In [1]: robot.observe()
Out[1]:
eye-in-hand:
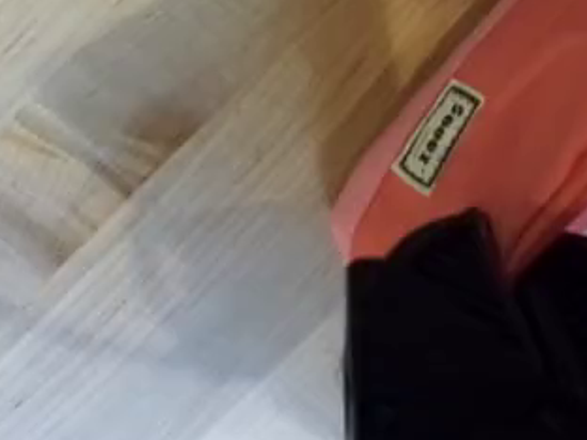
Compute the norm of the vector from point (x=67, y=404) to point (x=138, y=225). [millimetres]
Around 78 millimeters.
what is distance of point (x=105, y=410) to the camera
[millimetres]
Looks like 275 millimeters.
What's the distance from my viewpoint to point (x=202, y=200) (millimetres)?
The camera is 252 millimeters from point (x=202, y=200).
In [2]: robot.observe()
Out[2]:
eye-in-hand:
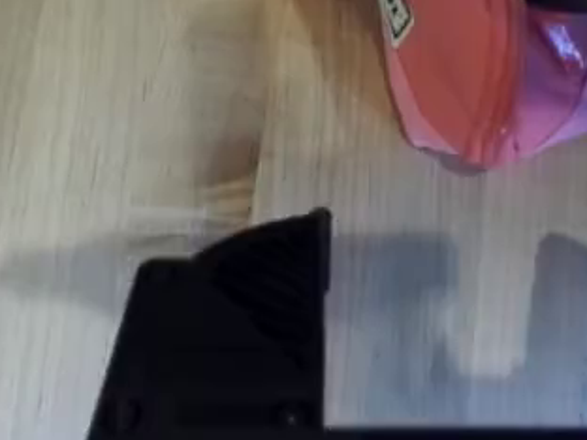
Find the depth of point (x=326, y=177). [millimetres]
It's roughly 269 millimeters from the lens.
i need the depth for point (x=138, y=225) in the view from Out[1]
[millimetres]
Close to 250 millimeters.
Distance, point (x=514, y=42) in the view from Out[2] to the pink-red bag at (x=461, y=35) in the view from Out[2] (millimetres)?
Looks like 17 millimeters.
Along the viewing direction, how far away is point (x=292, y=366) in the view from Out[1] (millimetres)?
Around 285 millimeters.
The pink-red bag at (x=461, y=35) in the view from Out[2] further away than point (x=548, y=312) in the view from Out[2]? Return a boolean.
False
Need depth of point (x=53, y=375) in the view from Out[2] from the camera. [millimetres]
Its depth is about 256 millimeters.
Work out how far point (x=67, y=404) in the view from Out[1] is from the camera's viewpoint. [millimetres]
Around 270 millimeters.
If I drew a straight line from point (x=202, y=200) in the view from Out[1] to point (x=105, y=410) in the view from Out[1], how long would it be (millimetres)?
They're about 93 millimeters apart.
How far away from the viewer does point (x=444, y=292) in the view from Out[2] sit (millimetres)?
Estimated at 266 millimeters.
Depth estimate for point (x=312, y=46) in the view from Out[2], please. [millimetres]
275 millimeters or so.
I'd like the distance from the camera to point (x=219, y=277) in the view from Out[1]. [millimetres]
Around 264 millimeters.
